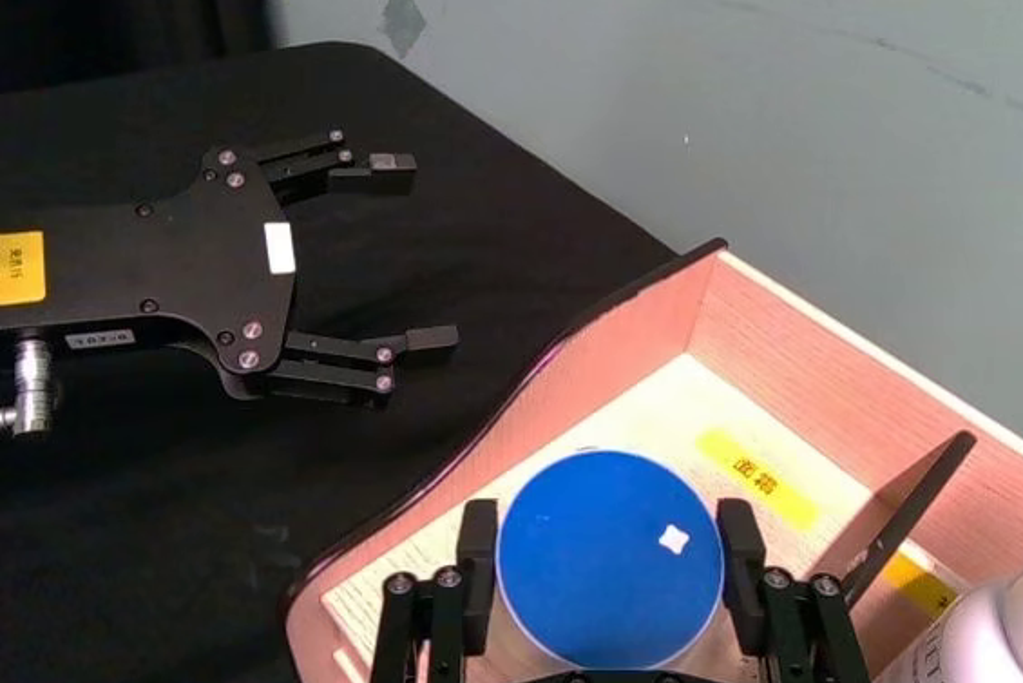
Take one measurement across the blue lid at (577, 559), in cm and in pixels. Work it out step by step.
Physical size: about 4.6 cm
Edge pixels: (498, 559), (721, 559)
Apparent size = 721 - 498 = 223 px
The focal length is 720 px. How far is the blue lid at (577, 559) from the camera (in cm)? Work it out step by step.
Distance from the camera = focal length * physical size / apparent size = 720 * 4.6 / 223 = 14.9 cm
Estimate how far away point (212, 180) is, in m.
0.247
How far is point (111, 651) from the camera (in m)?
0.263
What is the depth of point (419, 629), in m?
0.132
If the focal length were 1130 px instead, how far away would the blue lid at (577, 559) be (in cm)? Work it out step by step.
Distance from the camera = focal length * physical size / apparent size = 1130 * 4.6 / 223 = 23.3 cm
